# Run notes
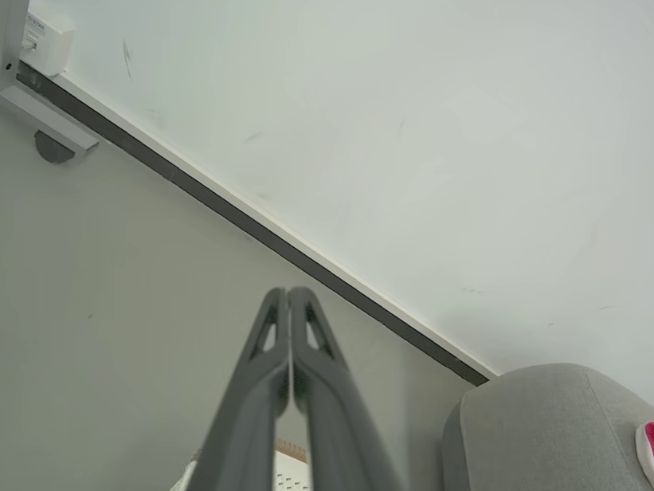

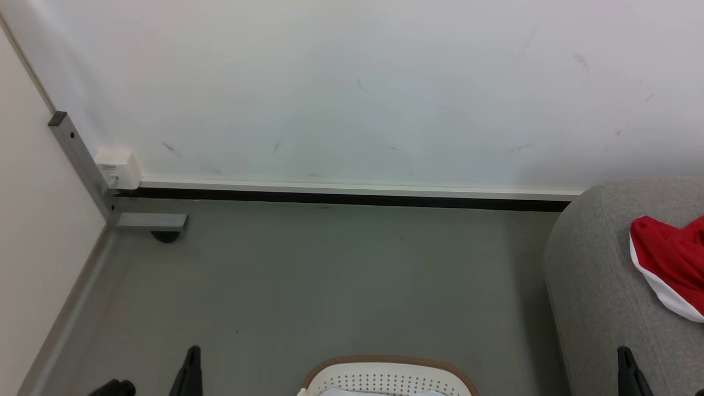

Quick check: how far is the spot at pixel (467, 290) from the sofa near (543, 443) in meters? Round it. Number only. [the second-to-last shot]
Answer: 0.35
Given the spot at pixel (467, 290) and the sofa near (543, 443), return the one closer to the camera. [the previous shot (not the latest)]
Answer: sofa near (543, 443)
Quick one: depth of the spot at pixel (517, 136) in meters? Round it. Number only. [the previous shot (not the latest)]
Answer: 0.69
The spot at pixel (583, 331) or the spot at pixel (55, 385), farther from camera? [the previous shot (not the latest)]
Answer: spot at pixel (583, 331)
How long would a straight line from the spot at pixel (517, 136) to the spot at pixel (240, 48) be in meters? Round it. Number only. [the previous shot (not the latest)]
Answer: 0.48
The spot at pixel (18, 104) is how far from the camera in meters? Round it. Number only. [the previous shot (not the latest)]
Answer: 0.57
